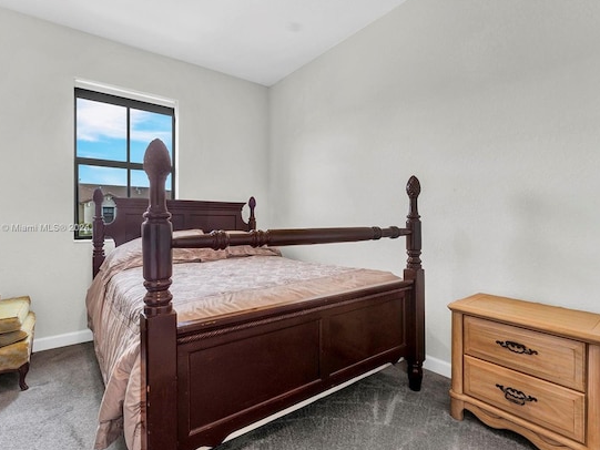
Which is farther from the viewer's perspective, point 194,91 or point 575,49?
point 194,91

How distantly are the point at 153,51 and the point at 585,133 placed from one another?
3.50 meters

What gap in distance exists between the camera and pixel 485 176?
202 cm

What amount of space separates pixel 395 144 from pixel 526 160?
3.08 feet

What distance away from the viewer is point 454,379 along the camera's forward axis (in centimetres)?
175

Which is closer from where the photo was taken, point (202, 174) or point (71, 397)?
point (71, 397)

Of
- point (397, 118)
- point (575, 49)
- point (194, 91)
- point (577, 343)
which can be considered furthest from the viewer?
point (194, 91)

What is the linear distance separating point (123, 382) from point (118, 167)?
261cm

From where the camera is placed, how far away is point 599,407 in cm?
129

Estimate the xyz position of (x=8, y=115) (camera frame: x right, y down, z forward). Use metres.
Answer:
(-2.28, -0.85, 2.58)

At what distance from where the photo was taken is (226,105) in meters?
3.73

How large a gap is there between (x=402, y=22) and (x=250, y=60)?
1586 millimetres

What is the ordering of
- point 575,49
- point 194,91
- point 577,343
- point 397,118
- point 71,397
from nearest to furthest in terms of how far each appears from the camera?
point 577,343 < point 575,49 < point 71,397 < point 397,118 < point 194,91

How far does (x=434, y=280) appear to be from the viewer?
231 centimetres

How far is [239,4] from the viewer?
8.33 feet

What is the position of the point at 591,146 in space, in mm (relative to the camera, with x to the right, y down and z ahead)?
(1454, -389, 1614)

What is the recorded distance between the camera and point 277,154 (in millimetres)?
3906

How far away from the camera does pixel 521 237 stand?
1851 mm

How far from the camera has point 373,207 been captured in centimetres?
274

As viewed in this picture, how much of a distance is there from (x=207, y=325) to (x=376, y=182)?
1.94m

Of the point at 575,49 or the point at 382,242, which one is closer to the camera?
the point at 575,49

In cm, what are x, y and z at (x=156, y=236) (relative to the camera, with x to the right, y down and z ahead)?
(-48, 4, 110)

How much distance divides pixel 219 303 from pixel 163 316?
31cm
